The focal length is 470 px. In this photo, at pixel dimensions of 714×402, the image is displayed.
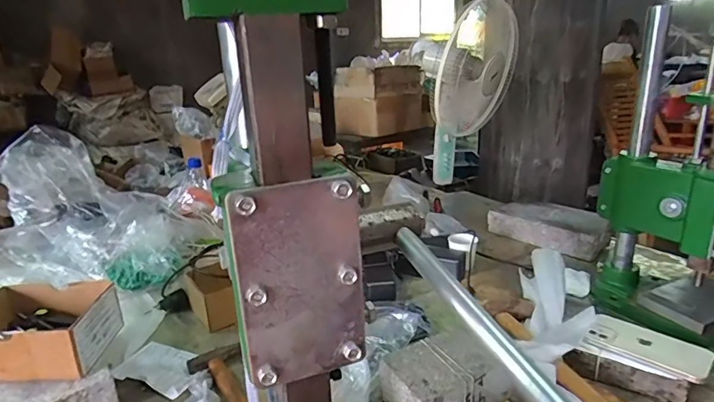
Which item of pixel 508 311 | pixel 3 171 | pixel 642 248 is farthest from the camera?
pixel 3 171

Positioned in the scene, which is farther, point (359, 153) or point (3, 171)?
point (359, 153)

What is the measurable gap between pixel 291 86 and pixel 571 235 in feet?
2.924

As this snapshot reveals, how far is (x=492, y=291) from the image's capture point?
860mm

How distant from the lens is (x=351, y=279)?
290 mm

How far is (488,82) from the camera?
1406mm

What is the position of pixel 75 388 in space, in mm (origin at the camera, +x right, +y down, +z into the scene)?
(-333, 222, 555)

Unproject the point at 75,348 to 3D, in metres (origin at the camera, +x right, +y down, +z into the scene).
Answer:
(-0.336, 0.176, 0.558)

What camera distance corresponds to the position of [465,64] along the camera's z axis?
1.365 metres

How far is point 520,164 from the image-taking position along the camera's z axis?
2.033m

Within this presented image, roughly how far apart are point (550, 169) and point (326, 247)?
193.7cm

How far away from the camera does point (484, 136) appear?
2128 mm

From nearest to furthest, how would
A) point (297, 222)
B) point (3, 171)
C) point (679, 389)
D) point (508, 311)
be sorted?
point (297, 222) → point (679, 389) → point (508, 311) → point (3, 171)

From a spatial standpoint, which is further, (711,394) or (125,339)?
(125,339)

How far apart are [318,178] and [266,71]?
0.213ft

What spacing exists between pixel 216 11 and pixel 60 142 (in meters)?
1.187

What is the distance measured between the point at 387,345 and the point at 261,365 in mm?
420

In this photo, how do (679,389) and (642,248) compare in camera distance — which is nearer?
(679,389)

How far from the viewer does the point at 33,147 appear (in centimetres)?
118.5

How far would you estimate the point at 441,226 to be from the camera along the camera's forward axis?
1078 mm

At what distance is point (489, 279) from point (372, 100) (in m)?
1.096

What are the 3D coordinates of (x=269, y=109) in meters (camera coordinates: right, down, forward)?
(-0.047, -0.049, 0.252)

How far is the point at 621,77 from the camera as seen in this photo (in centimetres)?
231.5
